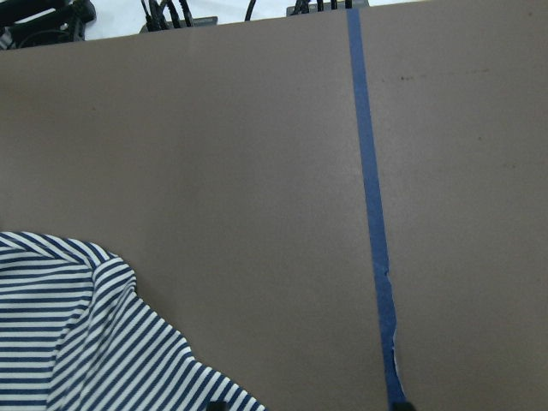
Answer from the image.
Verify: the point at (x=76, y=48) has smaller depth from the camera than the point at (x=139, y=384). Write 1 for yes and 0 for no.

0

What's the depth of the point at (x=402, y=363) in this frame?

225 mm.

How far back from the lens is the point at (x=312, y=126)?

295 mm.

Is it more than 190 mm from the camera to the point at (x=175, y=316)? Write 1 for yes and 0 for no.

1

